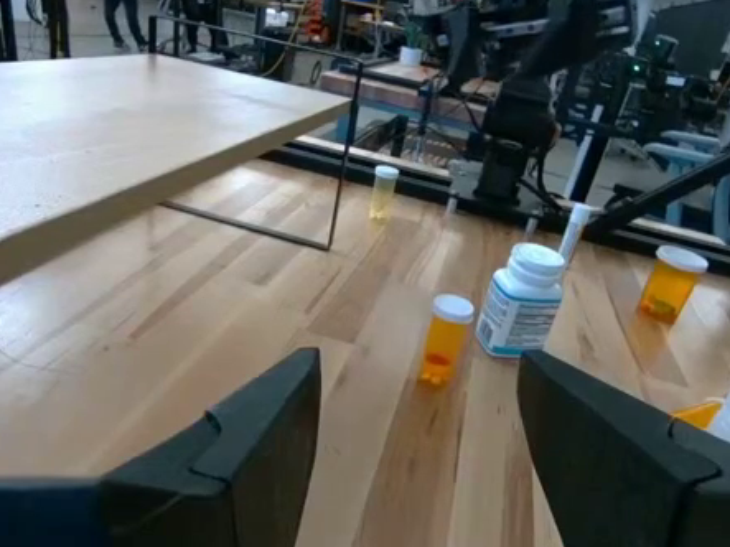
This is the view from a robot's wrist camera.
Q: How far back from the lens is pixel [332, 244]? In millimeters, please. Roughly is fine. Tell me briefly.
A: Around 548 mm.
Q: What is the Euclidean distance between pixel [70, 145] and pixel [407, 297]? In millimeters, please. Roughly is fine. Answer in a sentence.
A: It's about 304 mm.
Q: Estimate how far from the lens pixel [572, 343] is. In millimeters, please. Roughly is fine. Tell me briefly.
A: 453 mm or so.
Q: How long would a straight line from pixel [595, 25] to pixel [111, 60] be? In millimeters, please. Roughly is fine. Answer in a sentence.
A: It's about 408 mm.
